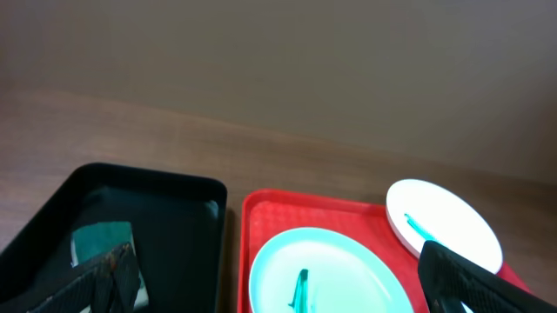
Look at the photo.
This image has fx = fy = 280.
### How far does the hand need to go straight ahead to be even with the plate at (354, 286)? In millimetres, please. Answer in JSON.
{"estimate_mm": 168}

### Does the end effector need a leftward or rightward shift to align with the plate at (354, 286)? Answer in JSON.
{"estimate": "right"}

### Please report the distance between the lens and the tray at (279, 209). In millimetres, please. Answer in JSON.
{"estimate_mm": 427}

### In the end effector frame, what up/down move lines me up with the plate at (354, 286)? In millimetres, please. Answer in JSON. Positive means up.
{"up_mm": -220}

